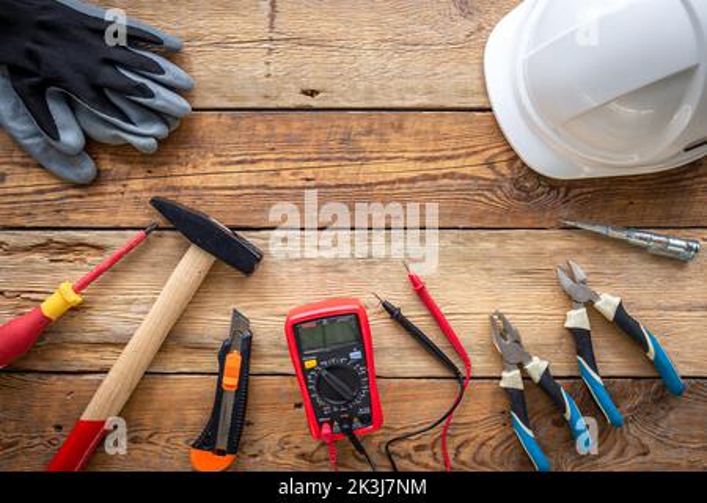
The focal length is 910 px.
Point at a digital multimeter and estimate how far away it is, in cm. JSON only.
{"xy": [335, 367], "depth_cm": 89.9}
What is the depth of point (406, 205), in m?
0.950
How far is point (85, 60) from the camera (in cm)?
89.9
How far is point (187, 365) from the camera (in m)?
0.947
